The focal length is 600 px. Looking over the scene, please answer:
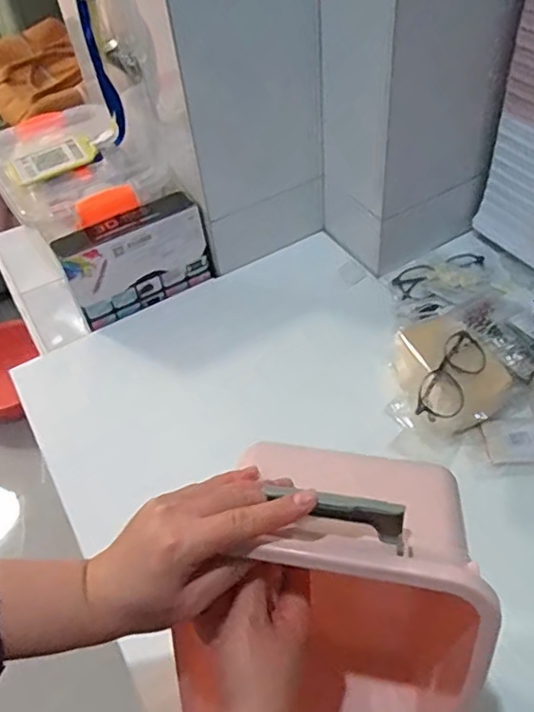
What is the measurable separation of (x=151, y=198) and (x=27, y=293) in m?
0.31

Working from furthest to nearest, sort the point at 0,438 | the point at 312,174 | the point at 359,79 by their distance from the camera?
1. the point at 0,438
2. the point at 312,174
3. the point at 359,79

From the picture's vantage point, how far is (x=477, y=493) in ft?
2.25

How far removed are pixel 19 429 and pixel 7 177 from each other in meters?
1.11

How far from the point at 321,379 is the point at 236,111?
38.9 cm

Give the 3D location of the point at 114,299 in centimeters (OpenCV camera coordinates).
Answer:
(-23.0, -8.5, 90.7)

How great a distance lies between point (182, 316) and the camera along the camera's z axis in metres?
0.92

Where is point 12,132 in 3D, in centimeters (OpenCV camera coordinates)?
(-44.8, -39.4, 106.9)

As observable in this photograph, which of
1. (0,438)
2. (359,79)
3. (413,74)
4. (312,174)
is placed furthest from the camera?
(0,438)

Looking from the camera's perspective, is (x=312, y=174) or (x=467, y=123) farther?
(x=312, y=174)

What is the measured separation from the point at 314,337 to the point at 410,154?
11.15 inches

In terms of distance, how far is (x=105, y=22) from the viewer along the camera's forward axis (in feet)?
2.71

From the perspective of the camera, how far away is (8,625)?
33.9 centimetres

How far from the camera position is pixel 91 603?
1.151 ft

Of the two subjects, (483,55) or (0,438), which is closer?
(483,55)

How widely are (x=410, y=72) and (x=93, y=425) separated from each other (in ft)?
2.10

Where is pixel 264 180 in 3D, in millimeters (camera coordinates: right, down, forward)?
(-4, -260, 902)

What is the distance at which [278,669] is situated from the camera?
355 millimetres

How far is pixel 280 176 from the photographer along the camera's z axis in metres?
0.91

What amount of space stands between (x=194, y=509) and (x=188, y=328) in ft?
1.86

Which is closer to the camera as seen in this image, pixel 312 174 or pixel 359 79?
pixel 359 79

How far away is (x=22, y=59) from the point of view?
1426 mm

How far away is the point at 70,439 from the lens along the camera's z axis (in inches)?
34.75
